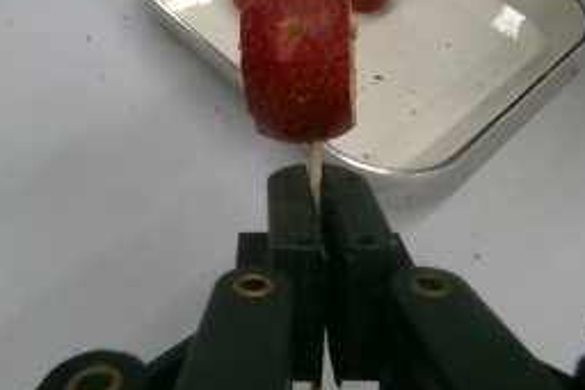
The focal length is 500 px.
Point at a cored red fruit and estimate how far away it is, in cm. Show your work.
Location: (298, 62)
Edge pixels: (241, 62), (353, 62)
Size in the image = 353 − 241 = 112 px
Actual size ≈ 1.8 cm
Distance from the camera = focal length × actual size ÷ size in the image = 500 × 1.8 ÷ 112 = 8.0 cm
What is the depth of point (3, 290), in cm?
13.6
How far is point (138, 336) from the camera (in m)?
0.133
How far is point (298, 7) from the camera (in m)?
0.076
